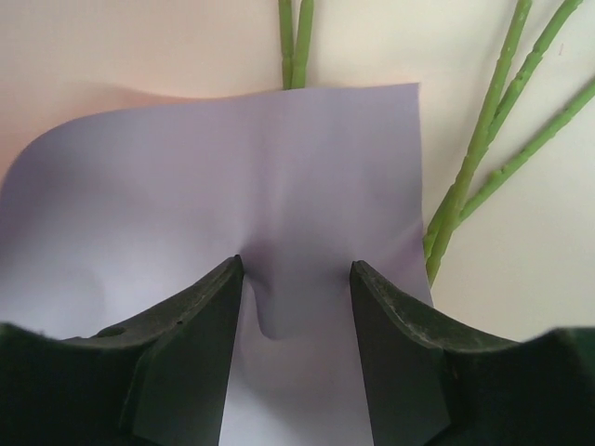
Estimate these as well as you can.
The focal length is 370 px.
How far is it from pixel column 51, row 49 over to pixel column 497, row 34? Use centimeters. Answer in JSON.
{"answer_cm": 17.5}
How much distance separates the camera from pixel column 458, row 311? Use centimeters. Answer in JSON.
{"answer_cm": 15.5}
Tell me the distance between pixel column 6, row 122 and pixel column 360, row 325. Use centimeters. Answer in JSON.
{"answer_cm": 15.8}
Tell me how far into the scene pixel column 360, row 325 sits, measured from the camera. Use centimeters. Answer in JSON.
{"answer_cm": 12.6}
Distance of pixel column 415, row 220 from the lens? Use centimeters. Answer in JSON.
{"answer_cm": 14.8}
